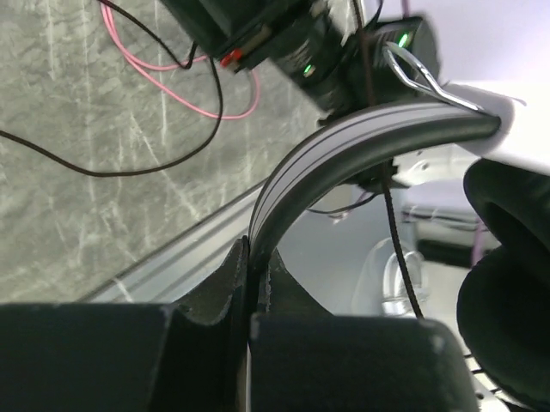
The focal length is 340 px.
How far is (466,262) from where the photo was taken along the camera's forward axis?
87.6 cm

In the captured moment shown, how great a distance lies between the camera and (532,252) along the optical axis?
0.436 ft

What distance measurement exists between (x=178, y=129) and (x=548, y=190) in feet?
1.185

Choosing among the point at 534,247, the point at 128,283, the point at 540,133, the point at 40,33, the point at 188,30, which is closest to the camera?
the point at 540,133

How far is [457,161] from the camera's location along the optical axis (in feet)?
1.388

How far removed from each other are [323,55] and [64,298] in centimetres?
33.0

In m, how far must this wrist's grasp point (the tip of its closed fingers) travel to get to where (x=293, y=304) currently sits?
0.067

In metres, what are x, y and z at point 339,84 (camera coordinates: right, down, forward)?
(0.059, -0.113, 0.305)

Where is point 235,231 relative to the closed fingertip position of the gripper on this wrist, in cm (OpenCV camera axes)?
(-4.7, 1.5, 32.5)

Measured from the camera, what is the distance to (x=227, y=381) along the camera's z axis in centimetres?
6.4

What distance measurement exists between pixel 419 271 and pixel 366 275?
218 mm

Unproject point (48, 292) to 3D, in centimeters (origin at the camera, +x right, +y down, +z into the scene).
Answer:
(-21.3, 8.0, 31.5)

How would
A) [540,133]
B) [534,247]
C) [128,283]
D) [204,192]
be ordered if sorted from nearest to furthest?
[540,133] → [534,247] → [128,283] → [204,192]

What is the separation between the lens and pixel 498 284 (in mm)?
176

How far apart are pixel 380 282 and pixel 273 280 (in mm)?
777

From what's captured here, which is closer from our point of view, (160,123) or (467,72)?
(160,123)

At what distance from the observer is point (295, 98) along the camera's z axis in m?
0.540

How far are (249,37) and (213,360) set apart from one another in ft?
0.820

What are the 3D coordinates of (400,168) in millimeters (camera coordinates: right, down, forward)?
(177, -56, 472)

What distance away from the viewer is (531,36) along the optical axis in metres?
0.574

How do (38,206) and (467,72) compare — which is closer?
(38,206)

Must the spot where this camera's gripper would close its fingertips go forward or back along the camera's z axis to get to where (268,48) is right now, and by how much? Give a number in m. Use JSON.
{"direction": "forward", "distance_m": 0.106}

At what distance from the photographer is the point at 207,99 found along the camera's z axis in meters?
0.422

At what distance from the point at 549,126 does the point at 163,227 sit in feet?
1.208

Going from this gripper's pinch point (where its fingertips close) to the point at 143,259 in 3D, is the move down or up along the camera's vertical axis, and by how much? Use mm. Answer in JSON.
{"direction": "down", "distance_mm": 41}

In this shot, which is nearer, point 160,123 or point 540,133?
point 540,133

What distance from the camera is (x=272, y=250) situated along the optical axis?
11.0 centimetres
